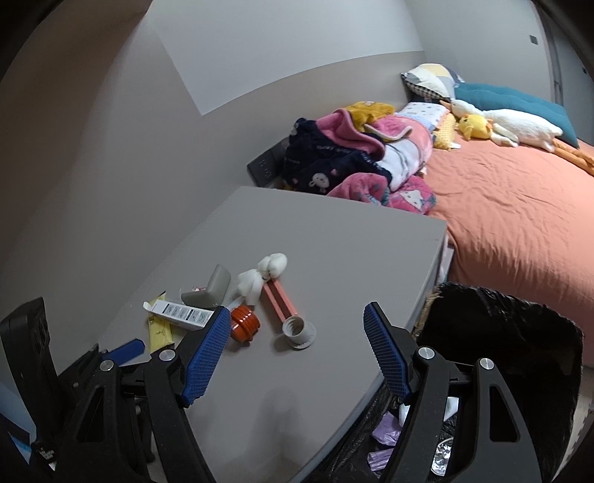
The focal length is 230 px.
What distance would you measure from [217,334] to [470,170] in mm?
1027

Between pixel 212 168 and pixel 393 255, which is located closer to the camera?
pixel 393 255

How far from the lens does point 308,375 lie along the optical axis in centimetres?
20.1

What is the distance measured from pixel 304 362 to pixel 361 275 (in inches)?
4.66

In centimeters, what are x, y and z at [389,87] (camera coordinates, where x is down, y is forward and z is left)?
(-95.9, 101.3, -54.6)

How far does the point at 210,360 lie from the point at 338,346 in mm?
156

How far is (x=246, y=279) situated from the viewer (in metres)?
0.275

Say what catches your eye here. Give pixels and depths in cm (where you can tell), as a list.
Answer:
- grey table [333,245]: 31.0 cm
- orange bed [519,207]
- black-lined bin [501,341]
- white carton [178,314]: 27.6 cm
- yellow tube [160,328]: 29.2 cm
- orange cap [244,323]: 23.1 cm

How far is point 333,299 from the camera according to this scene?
0.253 metres

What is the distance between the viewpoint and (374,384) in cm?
17.9

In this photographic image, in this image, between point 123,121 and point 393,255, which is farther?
point 123,121

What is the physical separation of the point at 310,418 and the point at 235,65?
711 millimetres

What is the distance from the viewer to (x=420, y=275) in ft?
0.752

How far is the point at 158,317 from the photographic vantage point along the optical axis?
30.6 cm

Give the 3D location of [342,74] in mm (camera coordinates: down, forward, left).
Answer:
(-716, 715, -183)

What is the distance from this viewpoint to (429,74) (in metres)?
1.035

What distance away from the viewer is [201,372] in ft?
0.250
